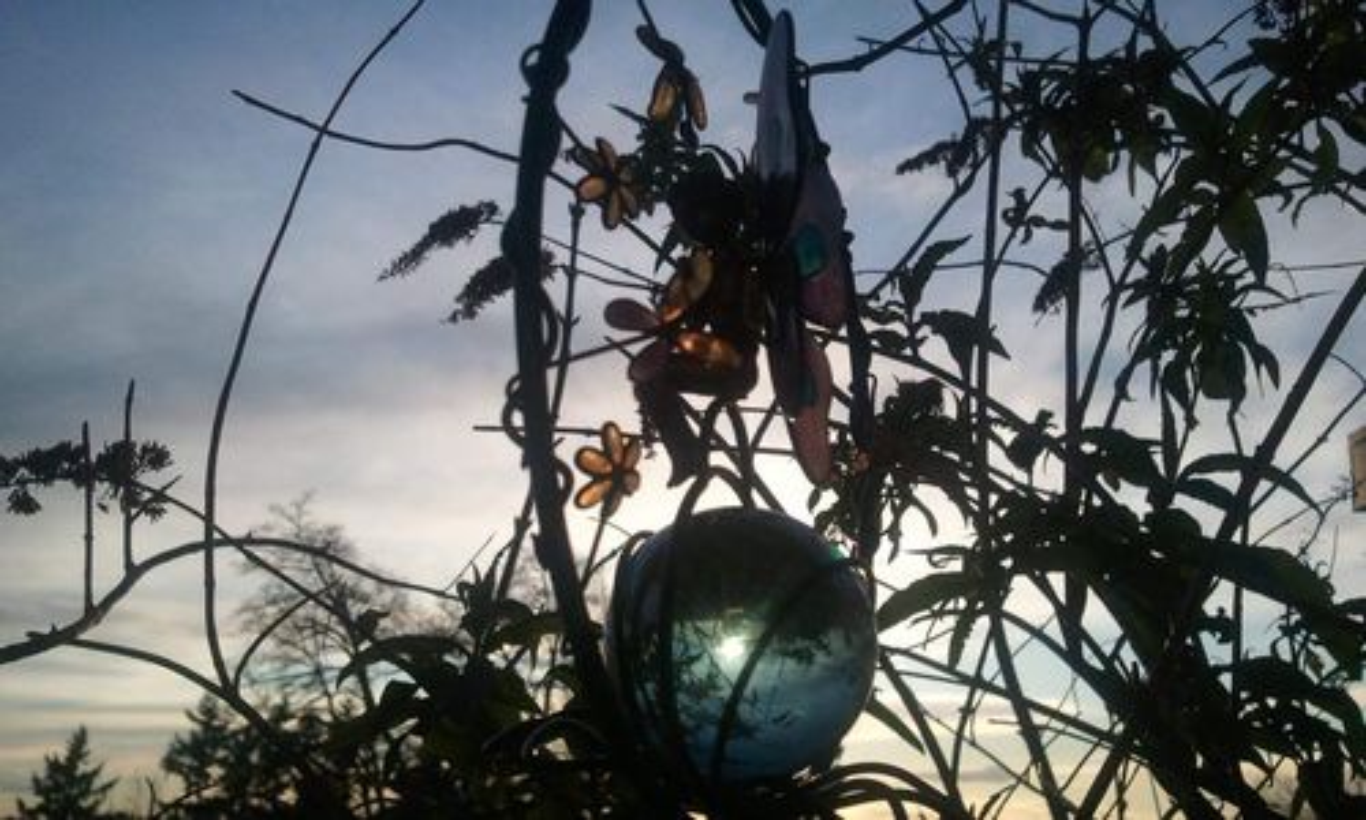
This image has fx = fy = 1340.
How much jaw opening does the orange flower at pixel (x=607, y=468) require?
around 3.0 cm
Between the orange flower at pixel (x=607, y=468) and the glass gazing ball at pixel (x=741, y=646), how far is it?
around 8.6 cm
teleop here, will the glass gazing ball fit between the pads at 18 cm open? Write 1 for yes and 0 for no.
1
